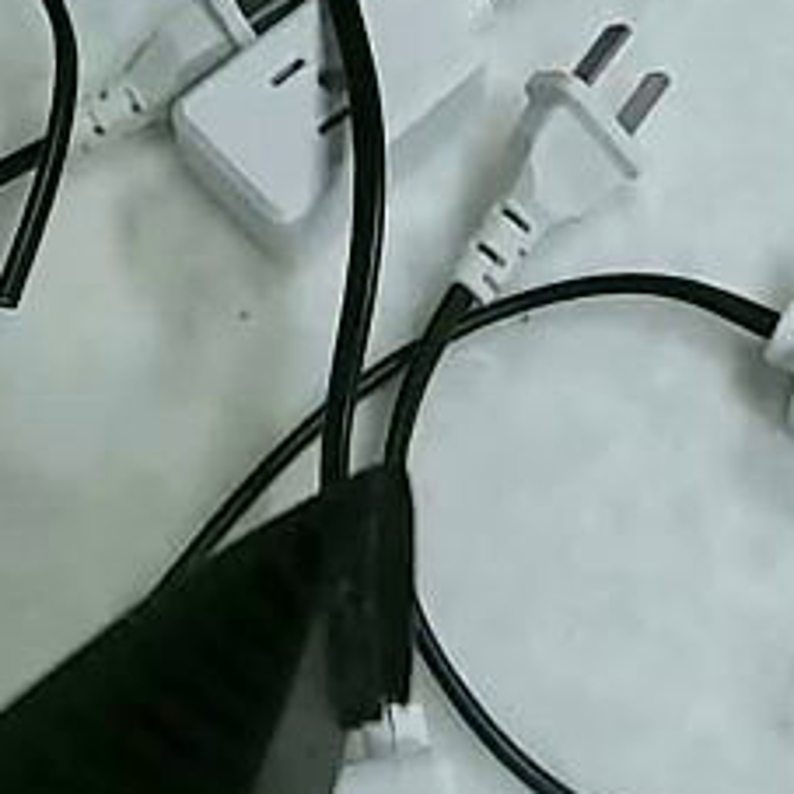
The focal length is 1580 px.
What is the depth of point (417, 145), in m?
0.259
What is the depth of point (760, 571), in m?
0.245
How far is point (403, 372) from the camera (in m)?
0.256
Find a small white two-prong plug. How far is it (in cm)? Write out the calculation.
Pixel: (578, 152)
Edge pixels: (519, 126), (591, 212)
Apparent size = √((591 - 519)² + (212 - 126)²) = 112 px
Physical size ≈ 1.8 cm
Depth = focal length · physical size / apparent size = 1580 · 1.8 / 112 = 25.4 cm
